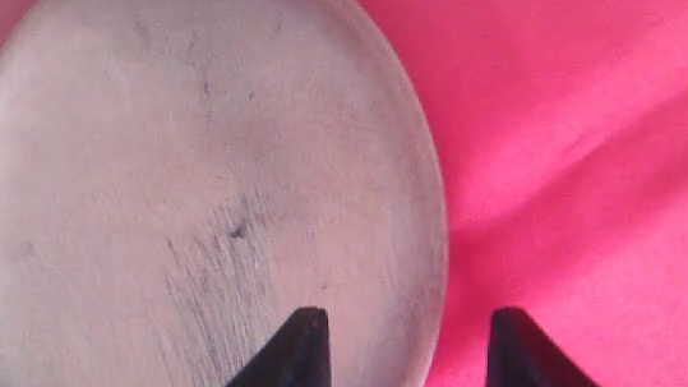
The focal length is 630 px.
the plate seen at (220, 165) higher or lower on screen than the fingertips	higher
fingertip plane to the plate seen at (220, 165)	54 millimetres
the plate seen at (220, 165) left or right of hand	left
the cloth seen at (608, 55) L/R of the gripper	right
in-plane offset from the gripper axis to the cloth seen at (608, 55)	41 millimetres to the right, 51 millimetres up
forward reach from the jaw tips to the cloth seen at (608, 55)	31 millimetres
